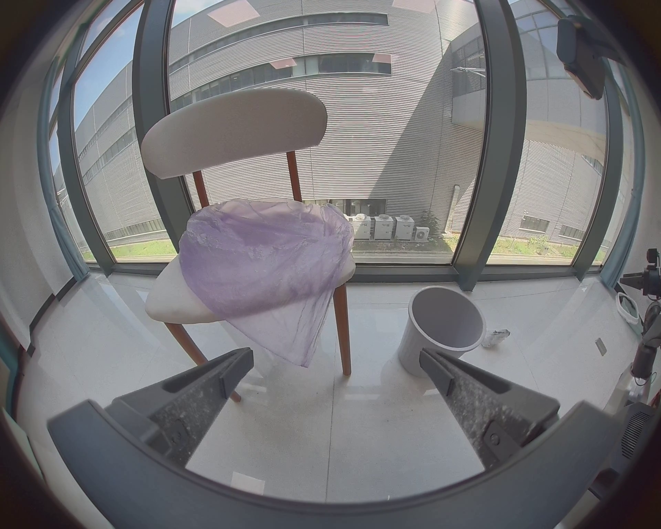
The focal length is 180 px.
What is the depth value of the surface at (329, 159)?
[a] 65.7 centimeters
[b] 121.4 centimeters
a
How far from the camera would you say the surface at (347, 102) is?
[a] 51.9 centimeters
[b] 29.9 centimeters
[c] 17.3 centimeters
a
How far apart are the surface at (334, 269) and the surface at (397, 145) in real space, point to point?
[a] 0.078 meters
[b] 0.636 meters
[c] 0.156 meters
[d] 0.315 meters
b
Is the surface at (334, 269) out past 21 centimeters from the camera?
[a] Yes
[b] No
a
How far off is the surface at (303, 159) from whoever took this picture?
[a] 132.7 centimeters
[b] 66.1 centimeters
b
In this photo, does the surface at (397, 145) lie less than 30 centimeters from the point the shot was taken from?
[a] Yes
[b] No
b
